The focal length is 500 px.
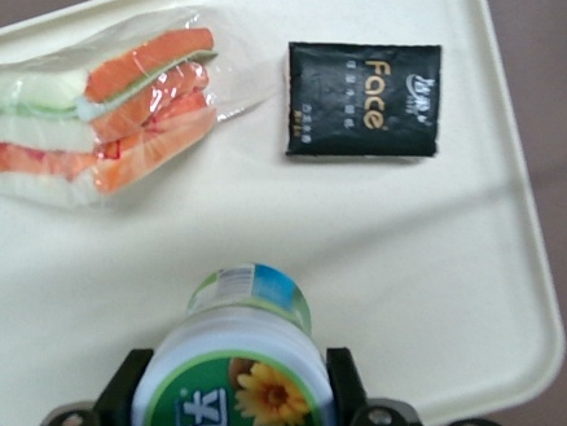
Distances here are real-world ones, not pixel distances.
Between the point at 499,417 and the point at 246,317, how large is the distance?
0.221m

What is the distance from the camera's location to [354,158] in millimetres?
265

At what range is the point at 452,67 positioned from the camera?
0.260 m

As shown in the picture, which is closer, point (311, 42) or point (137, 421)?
point (137, 421)

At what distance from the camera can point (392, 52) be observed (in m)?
0.232

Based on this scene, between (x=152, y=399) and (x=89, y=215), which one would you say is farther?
(x=89, y=215)

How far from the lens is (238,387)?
126 millimetres

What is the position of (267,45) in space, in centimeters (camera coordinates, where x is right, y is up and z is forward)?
(-0.8, 8.7, 25.6)

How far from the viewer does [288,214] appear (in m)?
0.269

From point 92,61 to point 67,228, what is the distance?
4.96 inches

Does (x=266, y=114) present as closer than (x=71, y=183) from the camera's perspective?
No

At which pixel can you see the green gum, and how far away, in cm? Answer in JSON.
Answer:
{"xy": [233, 403], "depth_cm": 12.6}

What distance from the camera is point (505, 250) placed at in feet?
0.899

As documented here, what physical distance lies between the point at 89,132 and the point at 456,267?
0.667 ft

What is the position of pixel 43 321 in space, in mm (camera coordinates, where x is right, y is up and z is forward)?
(-133, -60, 275)

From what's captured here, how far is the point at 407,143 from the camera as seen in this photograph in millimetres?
237

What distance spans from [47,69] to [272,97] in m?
0.119

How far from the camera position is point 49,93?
0.527 ft

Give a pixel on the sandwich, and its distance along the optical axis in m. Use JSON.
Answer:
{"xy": [75, 108], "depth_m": 0.157}
